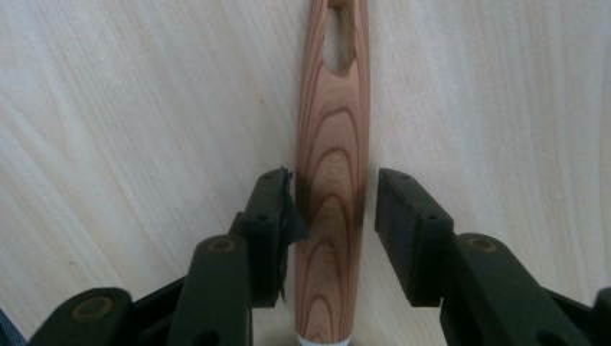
how far away is point 228,51 from the camera in this shot
[cm] Just the number. 10.7
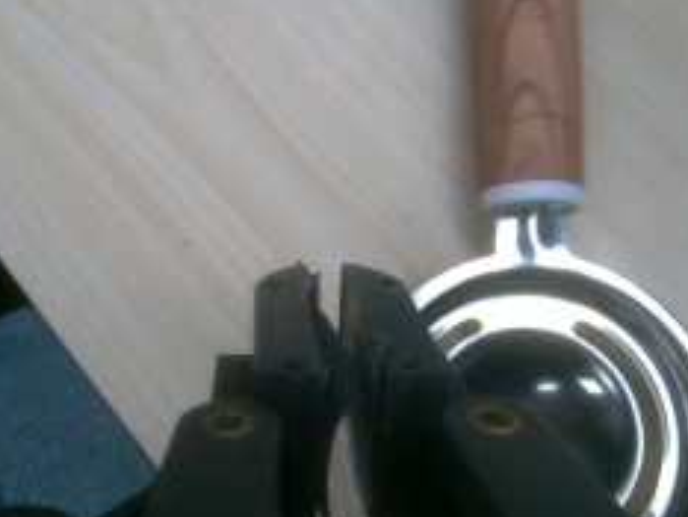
how far away is point 10,420 from the camera in this shot
[cm] Just the number. 20.8
